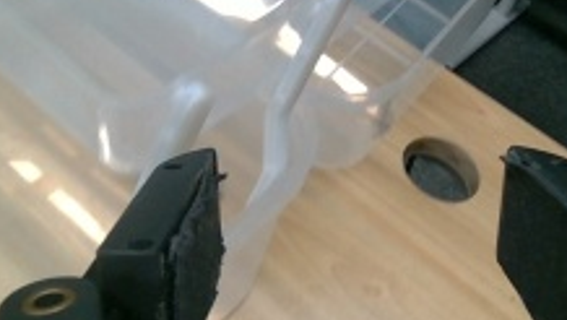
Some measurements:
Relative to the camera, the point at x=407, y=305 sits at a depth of 28 cm.
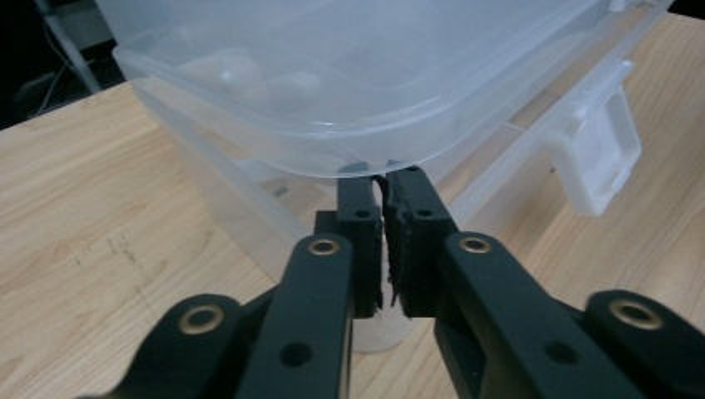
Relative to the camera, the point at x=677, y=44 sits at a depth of 41 cm.
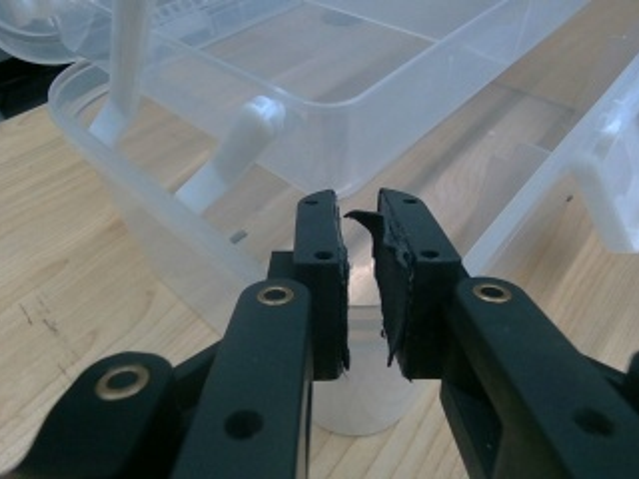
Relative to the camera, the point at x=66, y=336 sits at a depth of 22 cm.
